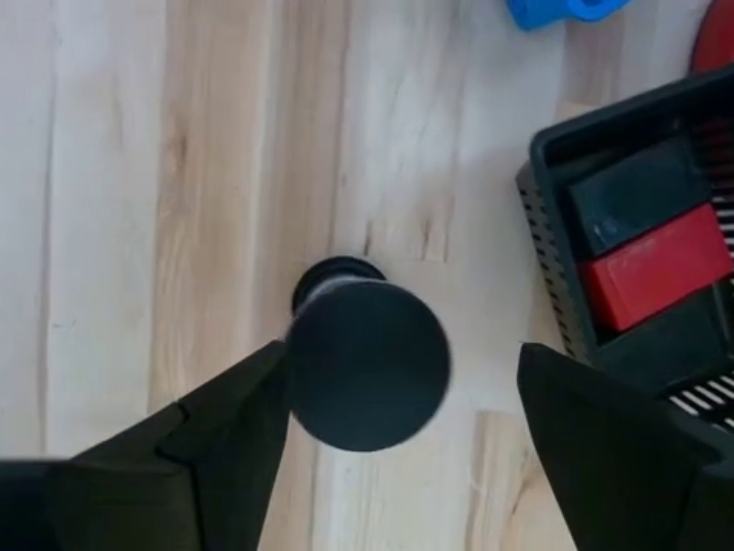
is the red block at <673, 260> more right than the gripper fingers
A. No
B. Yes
B
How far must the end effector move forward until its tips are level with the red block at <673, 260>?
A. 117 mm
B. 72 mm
A
